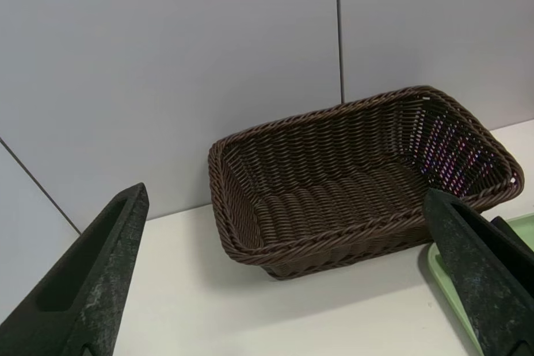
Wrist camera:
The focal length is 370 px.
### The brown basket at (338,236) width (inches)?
Best guess: 7.5in.

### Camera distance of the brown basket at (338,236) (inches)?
Roughly 13.4in.

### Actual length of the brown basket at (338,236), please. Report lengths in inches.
Roughly 11.7in.

